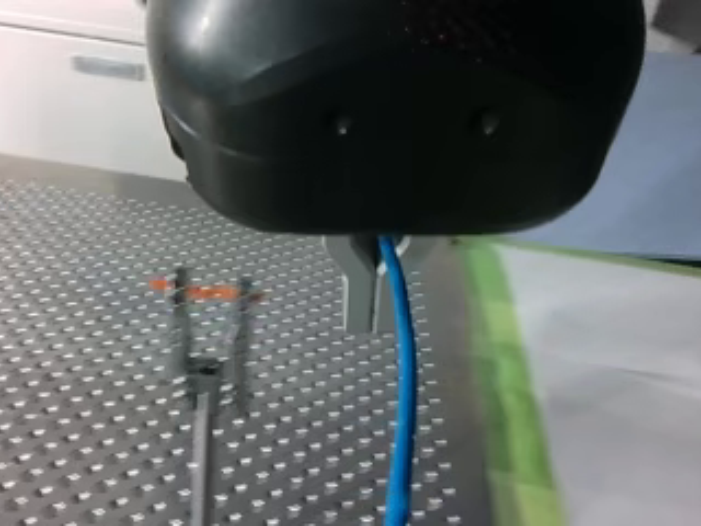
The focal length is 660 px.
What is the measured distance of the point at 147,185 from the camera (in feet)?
2.274

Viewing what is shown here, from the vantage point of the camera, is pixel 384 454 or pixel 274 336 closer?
pixel 384 454

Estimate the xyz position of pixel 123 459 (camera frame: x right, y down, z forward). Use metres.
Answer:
(-0.129, 0.112, 0.373)

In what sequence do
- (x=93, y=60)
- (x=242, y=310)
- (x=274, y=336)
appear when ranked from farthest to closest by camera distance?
(x=93, y=60), (x=274, y=336), (x=242, y=310)

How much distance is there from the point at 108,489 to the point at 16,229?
315 mm

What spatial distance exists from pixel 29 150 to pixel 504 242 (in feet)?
2.895

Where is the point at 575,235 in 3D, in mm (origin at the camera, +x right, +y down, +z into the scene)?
(252, -30, 763)

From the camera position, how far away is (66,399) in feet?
1.325

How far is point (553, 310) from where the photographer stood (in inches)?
23.81

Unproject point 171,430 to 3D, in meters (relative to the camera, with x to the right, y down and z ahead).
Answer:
(-0.108, 0.101, 0.395)

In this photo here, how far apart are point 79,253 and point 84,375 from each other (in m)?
0.164

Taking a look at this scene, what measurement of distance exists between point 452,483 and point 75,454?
21.8cm

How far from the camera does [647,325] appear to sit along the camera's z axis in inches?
24.49

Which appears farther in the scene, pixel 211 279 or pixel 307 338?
pixel 211 279

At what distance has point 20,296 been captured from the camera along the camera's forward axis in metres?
0.488

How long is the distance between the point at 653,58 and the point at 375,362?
0.837 metres

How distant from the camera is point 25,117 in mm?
1145

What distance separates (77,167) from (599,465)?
576 millimetres

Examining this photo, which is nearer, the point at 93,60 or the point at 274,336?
the point at 274,336

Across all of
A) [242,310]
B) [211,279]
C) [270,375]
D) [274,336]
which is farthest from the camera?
[211,279]

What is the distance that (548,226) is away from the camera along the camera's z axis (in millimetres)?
770

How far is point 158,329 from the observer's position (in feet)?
1.575

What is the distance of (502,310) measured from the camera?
0.586 metres
